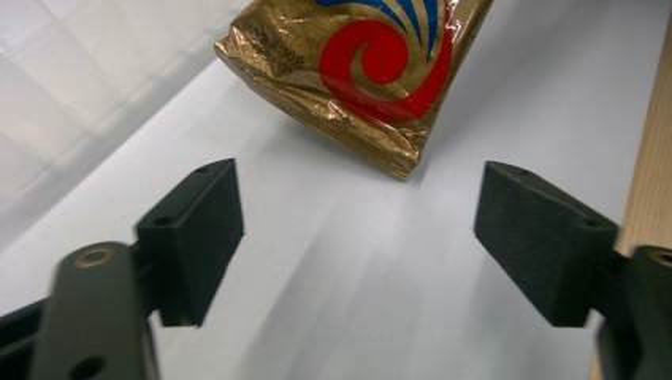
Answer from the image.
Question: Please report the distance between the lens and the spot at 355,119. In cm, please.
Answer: about 14.1 cm

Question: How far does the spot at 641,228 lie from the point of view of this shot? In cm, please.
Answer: about 13.1 cm

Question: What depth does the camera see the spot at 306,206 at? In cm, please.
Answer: about 14.9 cm

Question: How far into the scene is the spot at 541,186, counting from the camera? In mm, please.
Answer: about 83 mm

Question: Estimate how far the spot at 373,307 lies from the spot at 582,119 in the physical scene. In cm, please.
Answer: about 13.4 cm

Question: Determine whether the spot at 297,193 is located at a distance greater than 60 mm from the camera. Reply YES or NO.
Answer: YES

